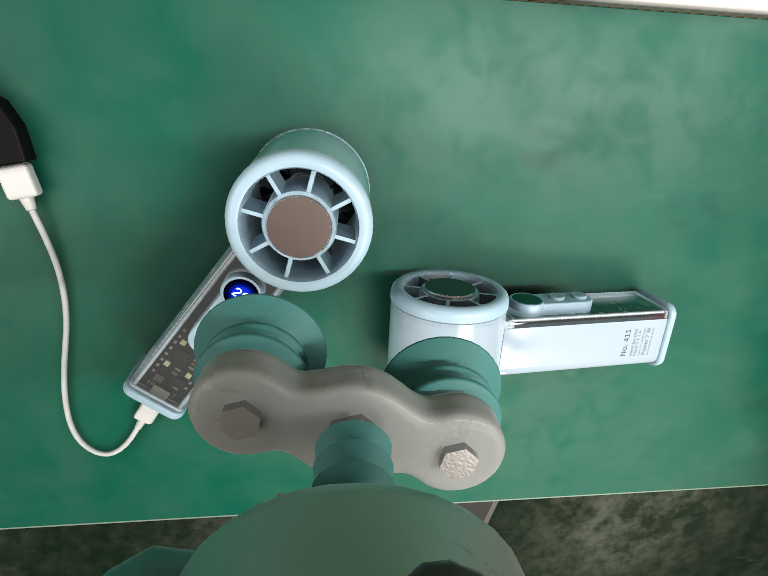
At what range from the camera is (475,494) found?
1.189 feet

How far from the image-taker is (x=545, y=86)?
265mm

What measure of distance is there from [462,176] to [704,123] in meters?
0.14

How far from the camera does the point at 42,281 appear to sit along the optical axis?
27.1 cm

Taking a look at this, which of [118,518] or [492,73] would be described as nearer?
[492,73]

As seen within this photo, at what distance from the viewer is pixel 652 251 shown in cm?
30.8

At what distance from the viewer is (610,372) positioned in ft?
1.11

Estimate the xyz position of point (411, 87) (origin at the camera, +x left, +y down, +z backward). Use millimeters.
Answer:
(-14, -102, -257)

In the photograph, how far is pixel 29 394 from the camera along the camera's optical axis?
293mm

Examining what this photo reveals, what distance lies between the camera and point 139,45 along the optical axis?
0.775 ft

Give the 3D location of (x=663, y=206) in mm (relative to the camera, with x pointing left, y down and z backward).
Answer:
(-165, -48, -298)

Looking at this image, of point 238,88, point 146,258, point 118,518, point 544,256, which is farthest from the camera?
point 118,518

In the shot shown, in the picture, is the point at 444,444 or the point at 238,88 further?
the point at 238,88

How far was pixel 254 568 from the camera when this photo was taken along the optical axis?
0.06m

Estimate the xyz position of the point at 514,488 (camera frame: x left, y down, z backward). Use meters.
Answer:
(-0.094, 0.144, -0.365)

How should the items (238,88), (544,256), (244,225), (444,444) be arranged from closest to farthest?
(444,444), (244,225), (238,88), (544,256)

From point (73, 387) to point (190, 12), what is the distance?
0.707 ft

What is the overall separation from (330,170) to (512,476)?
26.6cm

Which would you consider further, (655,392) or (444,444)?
(655,392)

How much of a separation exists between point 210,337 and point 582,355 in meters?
0.22

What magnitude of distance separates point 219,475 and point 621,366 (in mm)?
274

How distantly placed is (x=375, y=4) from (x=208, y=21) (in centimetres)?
7.9

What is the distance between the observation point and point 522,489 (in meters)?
0.37
